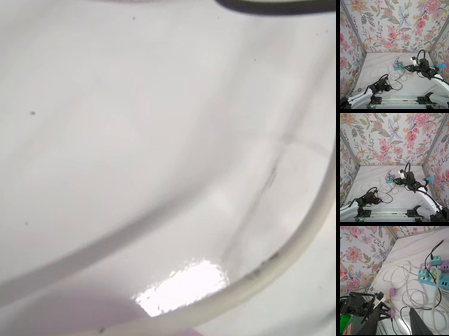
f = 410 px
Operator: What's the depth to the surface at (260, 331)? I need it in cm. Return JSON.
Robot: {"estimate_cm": 13.5}
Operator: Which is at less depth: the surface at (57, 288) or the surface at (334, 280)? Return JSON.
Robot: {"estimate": "surface at (57, 288)"}
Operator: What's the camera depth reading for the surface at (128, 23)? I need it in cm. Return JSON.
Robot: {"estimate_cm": 11.8}
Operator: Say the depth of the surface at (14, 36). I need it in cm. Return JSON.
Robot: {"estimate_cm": 10.1}
